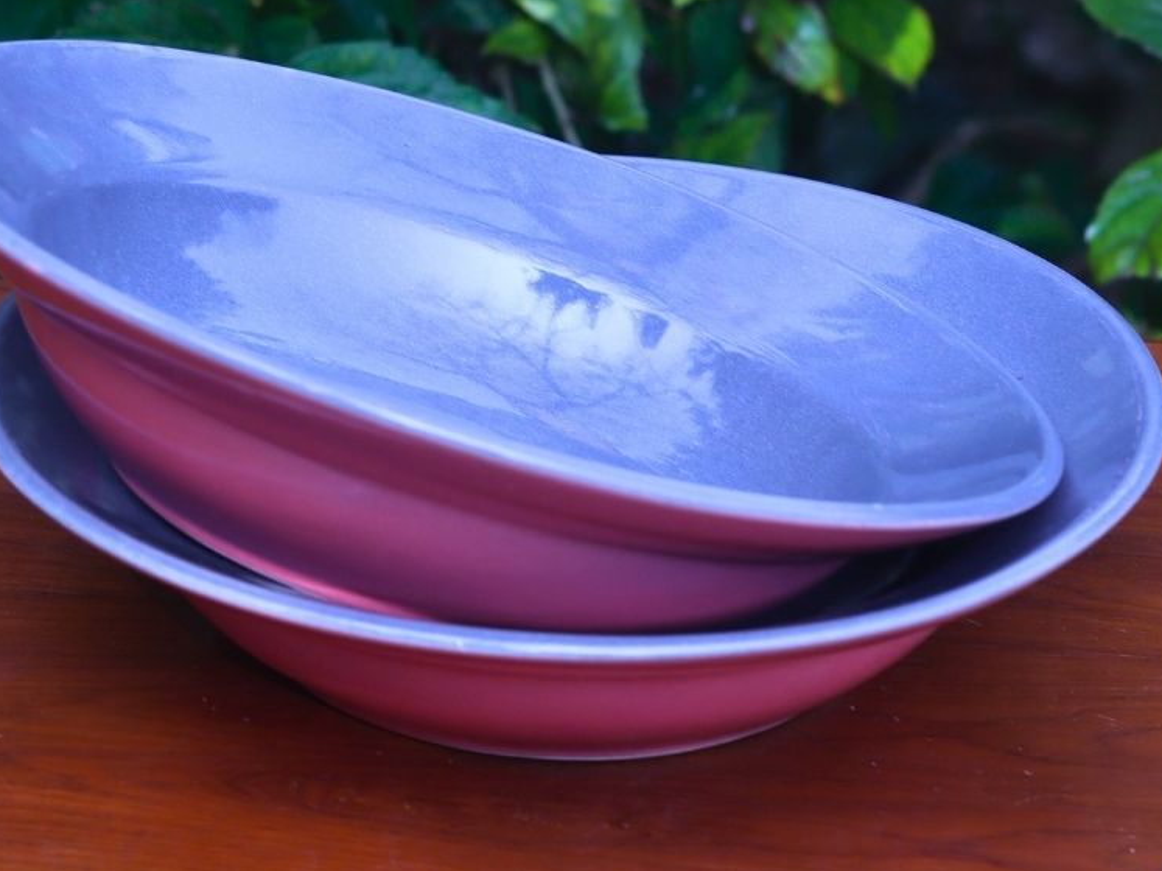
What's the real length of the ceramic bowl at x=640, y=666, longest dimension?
18.2 cm
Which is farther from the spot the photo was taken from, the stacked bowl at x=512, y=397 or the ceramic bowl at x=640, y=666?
the stacked bowl
